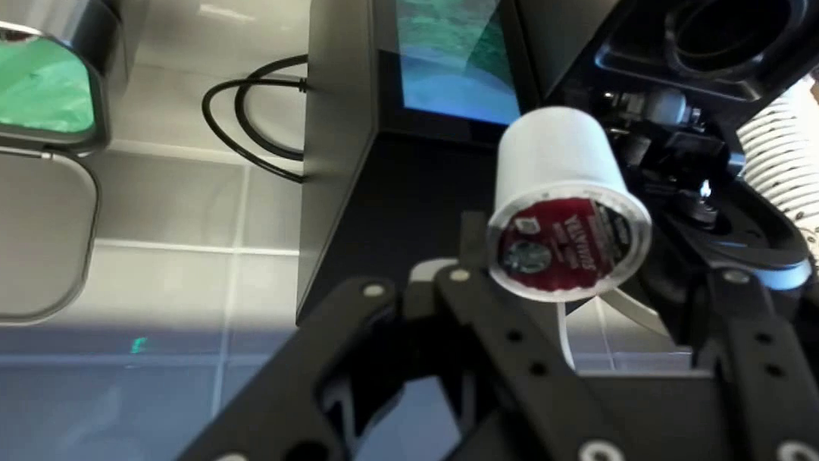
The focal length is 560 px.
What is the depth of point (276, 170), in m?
0.566
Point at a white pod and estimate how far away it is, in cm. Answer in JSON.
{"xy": [566, 199], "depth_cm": 14.6}
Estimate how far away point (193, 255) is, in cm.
49.3
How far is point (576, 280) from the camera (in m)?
0.159
